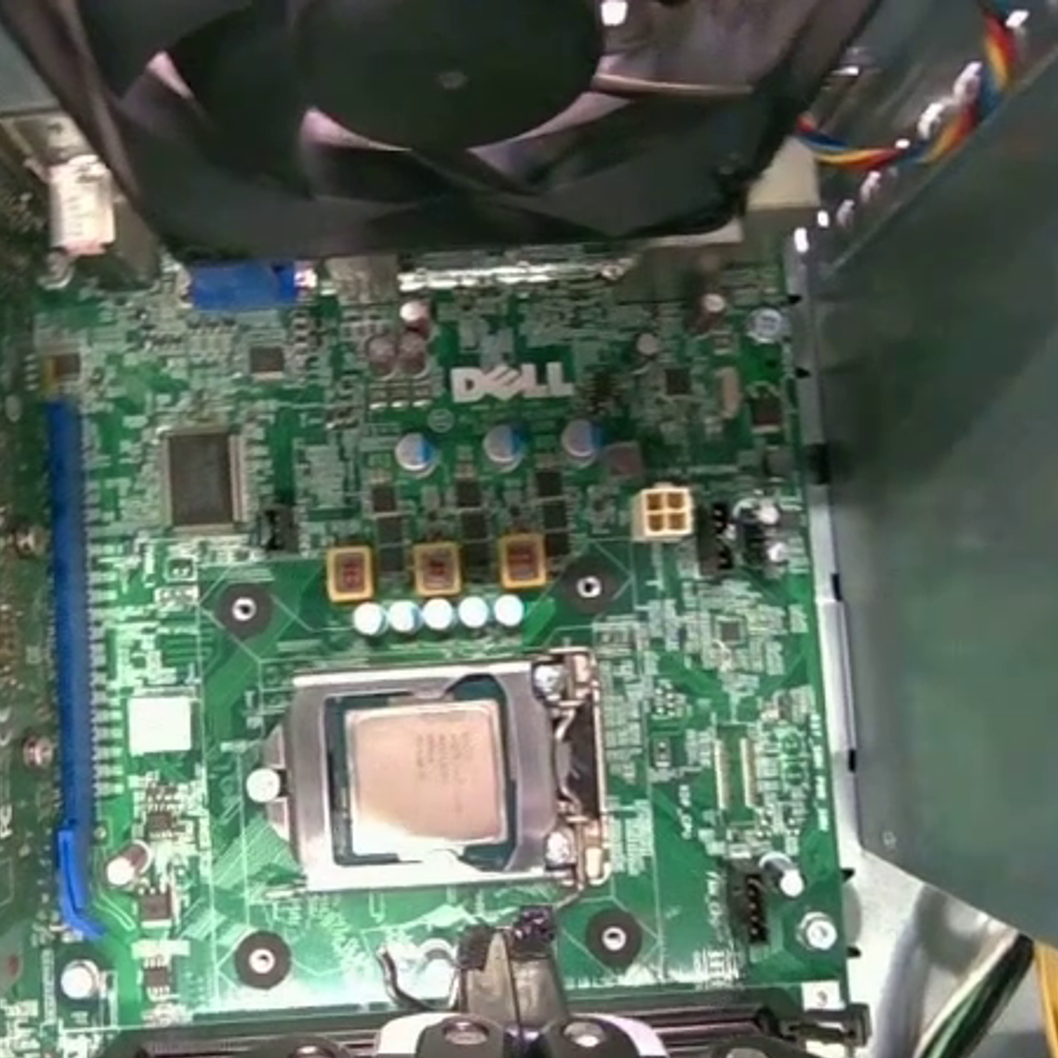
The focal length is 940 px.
**in this photo, which way does the black fan at x=269, y=128 have to slide to end up at the white label at x=504, y=382: right or left?**
right

**Camera-relative depth: does the black fan at x=269, y=128 move closer or farther to get to the small square silver-topped cpu at x=426, y=762?**
farther

**Regarding the picture, is the small square silver-topped cpu at x=426, y=762 down or up from the black fan at x=269, y=128?**
down

**Quick one: is the white label at x=504, y=382 farther from the lens than the black fan at x=269, y=128, or closer?**
farther

**In the photo, compared with the black fan at x=269, y=128, is the white label at x=504, y=382 down or up?**
down

**Is a finger opening of 20 mm too small for the small square silver-topped cpu at x=426, y=762?**
yes

